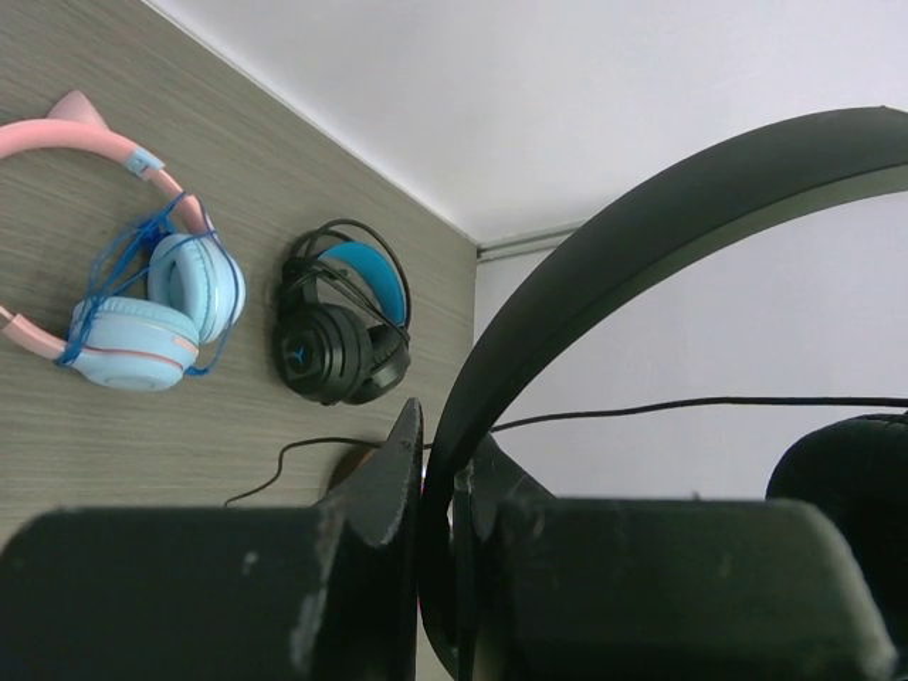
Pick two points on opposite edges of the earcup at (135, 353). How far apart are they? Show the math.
Actual size ≈ 6.8 cm
Edge pixels: (123, 388), (154, 304)
Size in pixels = √((154 - 123)² + (388 - 304)²) = 90 px
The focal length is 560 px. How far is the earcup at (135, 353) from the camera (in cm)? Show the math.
Depth = focal length · actual size / size in pixels = 560 · 6.8 / 90 = 42.3 cm
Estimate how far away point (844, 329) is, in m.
0.699
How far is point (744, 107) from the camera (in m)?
0.636
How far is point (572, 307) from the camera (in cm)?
8.3
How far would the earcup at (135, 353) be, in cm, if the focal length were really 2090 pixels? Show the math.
Depth = focal length · actual size / size in pixels = 2090 · 6.8 / 90 = 157.9 cm
